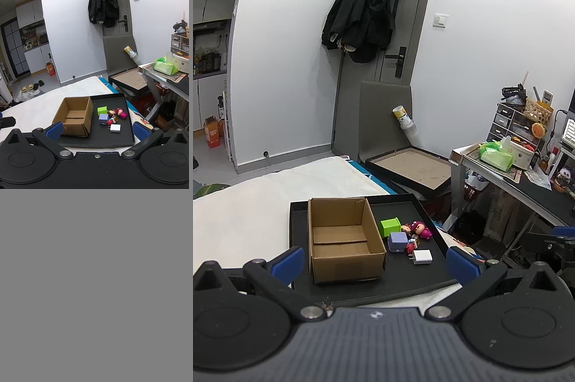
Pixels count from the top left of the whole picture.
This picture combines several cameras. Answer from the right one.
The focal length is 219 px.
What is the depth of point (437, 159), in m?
1.211
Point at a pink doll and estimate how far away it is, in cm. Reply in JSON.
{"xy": [422, 230], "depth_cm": 63.7}
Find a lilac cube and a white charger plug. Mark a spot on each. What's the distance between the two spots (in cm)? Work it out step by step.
Lilac cube: pixel (397, 241), depth: about 56.3 cm
White charger plug: pixel (422, 257), depth: about 56.1 cm
Gap across the image: about 8.1 cm
Depth gap = 56.3 - 56.1 = 0.2 cm
Straight-line distance = sqrt(gap across the image^2 + depth gap^2) = sqrt(8.1^2 + 0.2^2) = 8.1 cm
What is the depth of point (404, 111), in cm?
115.1
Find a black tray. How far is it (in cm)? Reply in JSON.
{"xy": [437, 273], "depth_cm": 54.6}
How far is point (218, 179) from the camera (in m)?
1.453
